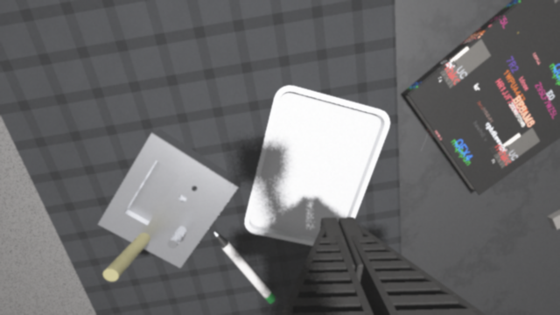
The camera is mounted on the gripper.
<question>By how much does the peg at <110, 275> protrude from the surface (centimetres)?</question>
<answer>4</answer>
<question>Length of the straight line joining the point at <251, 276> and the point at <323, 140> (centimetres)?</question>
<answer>15</answer>
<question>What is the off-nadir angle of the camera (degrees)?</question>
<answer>15</answer>
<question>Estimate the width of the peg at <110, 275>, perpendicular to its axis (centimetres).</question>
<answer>1</answer>
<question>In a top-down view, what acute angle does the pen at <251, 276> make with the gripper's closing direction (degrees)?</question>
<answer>57</answer>
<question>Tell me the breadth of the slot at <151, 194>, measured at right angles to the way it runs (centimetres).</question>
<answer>2</answer>
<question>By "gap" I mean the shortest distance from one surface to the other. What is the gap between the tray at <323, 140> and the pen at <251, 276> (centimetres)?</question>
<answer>3</answer>
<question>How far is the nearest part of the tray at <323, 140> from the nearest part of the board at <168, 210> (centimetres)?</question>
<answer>1</answer>
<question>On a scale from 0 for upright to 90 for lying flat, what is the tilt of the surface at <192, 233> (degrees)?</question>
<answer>90</answer>
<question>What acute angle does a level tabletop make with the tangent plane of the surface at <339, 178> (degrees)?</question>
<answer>0</answer>
